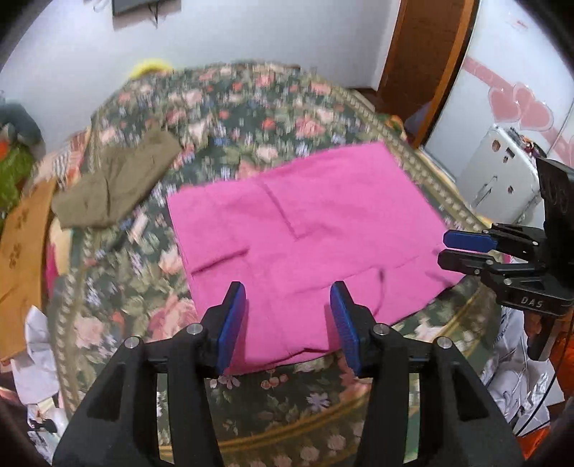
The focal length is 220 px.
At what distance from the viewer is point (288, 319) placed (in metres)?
0.143

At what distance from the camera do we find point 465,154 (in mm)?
962

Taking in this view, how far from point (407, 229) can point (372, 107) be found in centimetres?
40.8

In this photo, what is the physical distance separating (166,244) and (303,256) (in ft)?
0.473

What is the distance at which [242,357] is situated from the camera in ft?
0.406

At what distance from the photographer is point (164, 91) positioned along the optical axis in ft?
1.478

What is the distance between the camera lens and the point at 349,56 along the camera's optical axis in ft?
4.958

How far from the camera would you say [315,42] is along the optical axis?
127.3 centimetres

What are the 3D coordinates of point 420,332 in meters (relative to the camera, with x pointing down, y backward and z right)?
(0.084, -0.145, 0.110)

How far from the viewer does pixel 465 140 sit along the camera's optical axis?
917mm

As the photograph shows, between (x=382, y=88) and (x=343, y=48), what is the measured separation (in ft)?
2.171

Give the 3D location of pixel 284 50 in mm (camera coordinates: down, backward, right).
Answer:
(-1349, -1241, -26)

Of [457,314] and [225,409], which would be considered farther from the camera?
[457,314]

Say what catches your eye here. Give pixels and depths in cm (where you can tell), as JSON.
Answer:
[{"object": "olive-brown garment", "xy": [115, 180], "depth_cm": 34.9}, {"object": "floral bedspread", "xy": [230, 104], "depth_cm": 36.7}, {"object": "white appliance", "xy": [502, 172]}, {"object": "pink pants", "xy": [305, 230], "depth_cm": 20.2}]

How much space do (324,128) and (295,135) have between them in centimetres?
6.6

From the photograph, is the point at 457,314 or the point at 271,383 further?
the point at 457,314

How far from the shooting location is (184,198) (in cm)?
20.2

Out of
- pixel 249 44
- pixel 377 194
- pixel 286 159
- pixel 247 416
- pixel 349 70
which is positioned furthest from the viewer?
pixel 349 70
